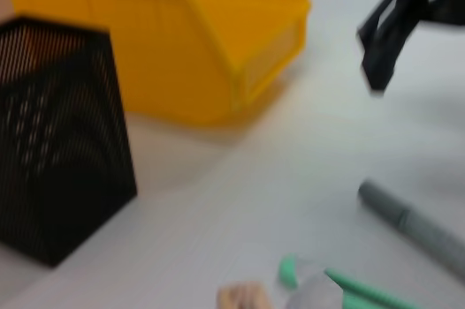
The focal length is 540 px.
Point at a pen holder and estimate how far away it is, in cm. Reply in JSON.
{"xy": [39, 141], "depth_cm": 26.8}
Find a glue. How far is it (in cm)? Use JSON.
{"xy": [445, 243], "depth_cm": 28.2}
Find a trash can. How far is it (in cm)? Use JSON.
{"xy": [163, 18], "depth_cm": 37.1}
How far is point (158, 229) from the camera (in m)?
0.32
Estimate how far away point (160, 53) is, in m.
0.39
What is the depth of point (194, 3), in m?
0.35
